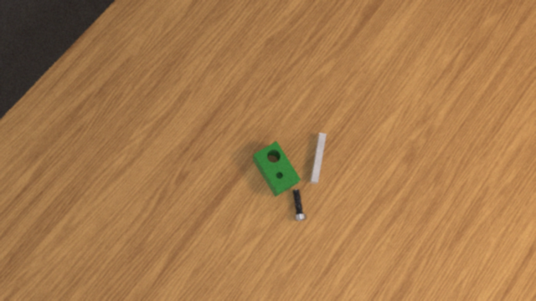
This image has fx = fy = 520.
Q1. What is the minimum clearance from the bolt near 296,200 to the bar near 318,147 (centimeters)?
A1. 2

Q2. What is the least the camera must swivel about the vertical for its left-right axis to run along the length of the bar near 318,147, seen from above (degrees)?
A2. 79

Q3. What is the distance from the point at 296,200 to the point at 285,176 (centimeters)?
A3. 4

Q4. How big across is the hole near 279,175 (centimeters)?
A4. 1

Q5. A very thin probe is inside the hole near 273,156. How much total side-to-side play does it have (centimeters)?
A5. 2

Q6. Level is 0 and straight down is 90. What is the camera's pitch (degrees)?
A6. 77

